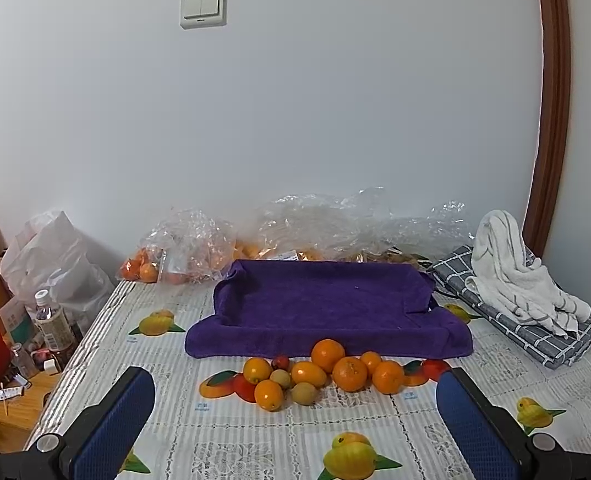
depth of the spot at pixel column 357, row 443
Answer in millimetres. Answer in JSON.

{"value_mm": 297}

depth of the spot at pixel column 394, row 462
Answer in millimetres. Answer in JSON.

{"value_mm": 272}

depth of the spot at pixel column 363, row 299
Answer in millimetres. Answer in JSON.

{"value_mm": 558}

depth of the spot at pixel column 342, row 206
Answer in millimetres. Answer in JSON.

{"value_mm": 654}

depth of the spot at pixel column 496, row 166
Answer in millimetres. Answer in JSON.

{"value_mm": 692}

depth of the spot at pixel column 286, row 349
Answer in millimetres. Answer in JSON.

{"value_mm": 421}

